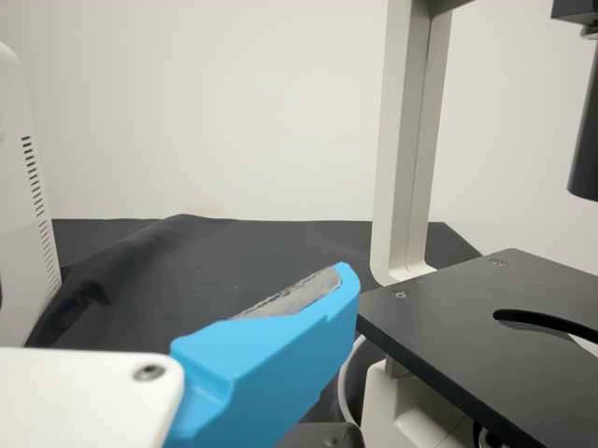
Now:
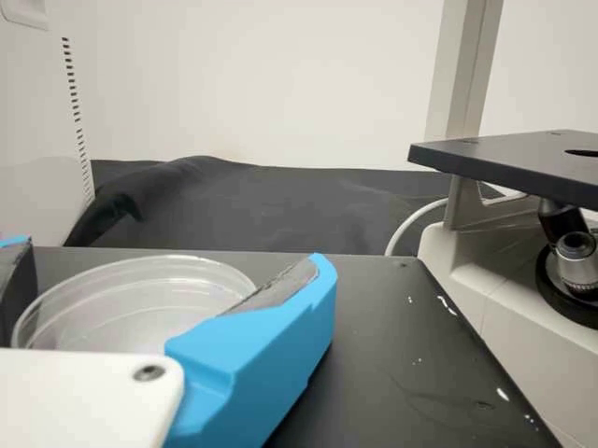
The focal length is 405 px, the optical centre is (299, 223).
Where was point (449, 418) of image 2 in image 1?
out of view
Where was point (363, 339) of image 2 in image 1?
out of view
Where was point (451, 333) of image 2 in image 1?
out of view
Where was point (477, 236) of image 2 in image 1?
[418, 384]
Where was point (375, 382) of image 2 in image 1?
out of view
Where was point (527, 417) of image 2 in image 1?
out of view
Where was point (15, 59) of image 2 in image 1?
out of view
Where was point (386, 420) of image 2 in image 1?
out of view
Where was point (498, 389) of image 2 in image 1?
out of view
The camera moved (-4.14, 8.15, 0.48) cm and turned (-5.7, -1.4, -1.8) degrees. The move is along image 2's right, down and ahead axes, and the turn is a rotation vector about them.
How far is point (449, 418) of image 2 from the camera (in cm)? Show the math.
In image 1: out of view, so can't triangulate
Depth by eye ≈ 13.8 cm
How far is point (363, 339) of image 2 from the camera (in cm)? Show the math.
In image 1: out of view, so can't triangulate
Depth by eye ≈ 17.5 cm
